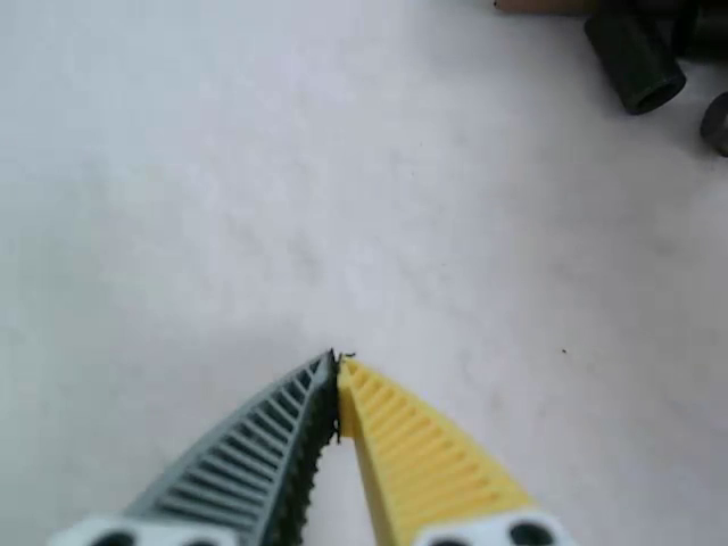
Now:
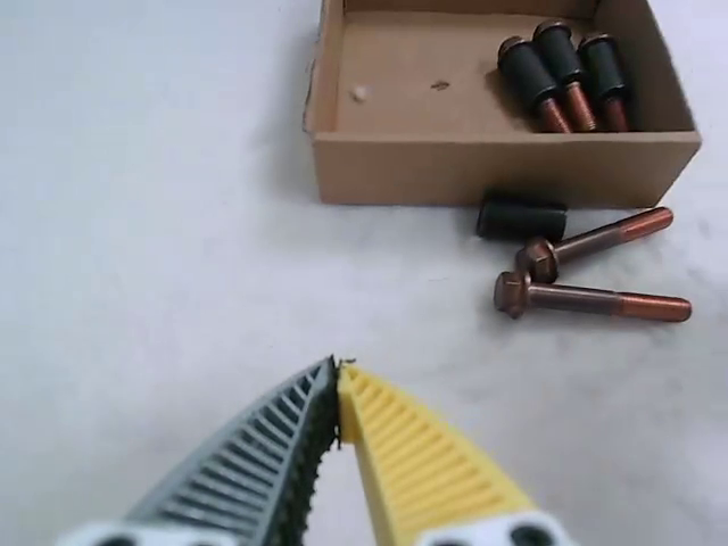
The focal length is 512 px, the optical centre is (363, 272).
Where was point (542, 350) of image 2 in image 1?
out of view
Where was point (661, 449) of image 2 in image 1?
out of view
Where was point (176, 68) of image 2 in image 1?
out of view
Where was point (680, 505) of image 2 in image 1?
out of view
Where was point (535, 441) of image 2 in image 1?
out of view
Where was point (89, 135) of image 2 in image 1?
out of view
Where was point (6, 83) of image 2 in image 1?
out of view
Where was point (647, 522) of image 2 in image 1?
out of view
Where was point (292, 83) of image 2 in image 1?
out of view
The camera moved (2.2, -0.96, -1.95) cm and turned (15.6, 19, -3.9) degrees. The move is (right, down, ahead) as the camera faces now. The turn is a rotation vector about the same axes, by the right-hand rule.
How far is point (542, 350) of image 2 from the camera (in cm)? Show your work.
Match in image 1: out of view, so can't triangulate
Depth by eye ≈ 26.4 cm
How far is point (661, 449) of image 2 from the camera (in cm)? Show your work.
Match in image 1: out of view, so can't triangulate
Depth by eye ≈ 23.9 cm
